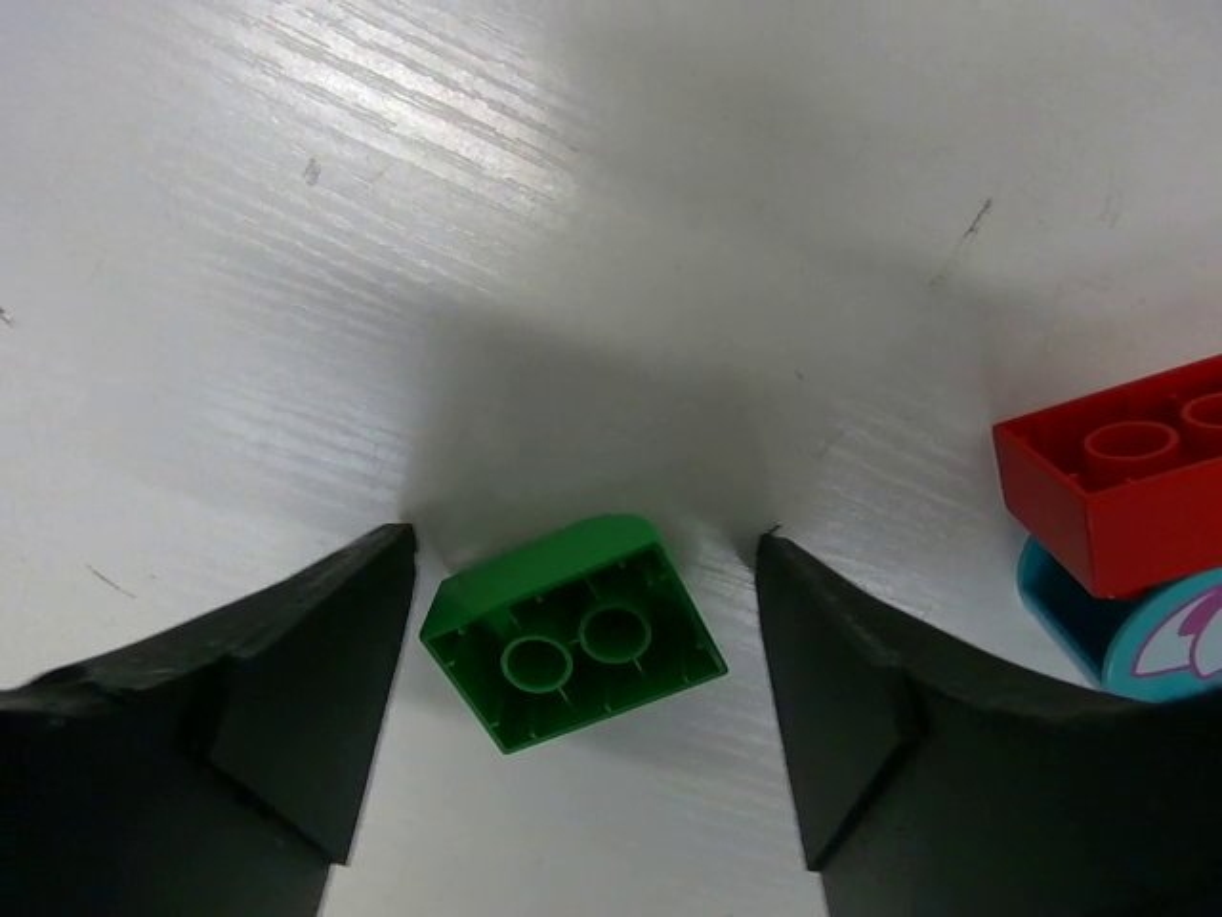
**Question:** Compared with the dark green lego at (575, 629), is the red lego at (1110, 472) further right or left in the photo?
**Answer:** right

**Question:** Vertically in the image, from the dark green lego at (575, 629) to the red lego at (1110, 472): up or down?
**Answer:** up

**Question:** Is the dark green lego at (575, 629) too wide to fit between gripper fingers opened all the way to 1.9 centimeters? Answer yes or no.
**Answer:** yes

